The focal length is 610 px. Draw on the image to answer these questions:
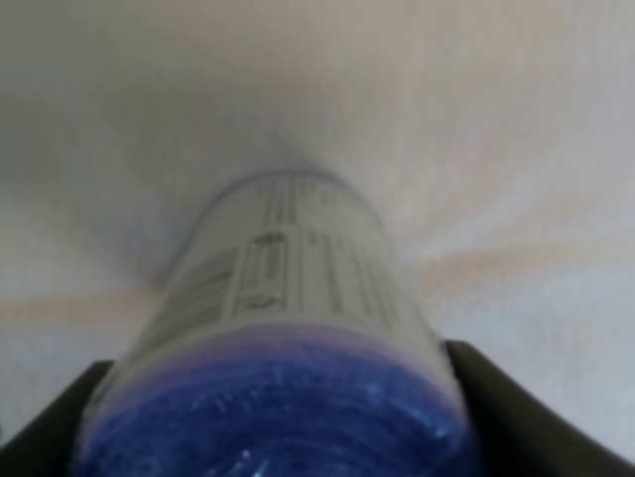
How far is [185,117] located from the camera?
6.91 inches

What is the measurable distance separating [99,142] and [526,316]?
0.143 metres

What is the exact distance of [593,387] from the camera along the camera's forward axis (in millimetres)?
210

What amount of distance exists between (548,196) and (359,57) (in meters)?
0.071

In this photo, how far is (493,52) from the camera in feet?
0.569

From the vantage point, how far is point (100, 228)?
0.185 meters

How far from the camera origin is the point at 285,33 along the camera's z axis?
0.170 m

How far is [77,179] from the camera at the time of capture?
180 mm

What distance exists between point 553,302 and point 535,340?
1.4 cm

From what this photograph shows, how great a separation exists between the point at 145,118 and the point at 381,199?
0.239 feet

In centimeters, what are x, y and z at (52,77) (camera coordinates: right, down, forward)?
(-7.5, -4.8, 17.1)

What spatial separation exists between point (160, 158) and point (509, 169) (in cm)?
10.4

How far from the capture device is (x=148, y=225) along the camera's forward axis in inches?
7.30

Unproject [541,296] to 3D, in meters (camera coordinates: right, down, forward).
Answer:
(0.071, 0.015, 0.198)

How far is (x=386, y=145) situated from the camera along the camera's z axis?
0.180 m

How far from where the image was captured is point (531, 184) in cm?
18.6

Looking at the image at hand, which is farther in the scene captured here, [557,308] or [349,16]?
[557,308]

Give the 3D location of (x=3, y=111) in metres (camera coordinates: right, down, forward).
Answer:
(-0.090, -0.039, 0.173)
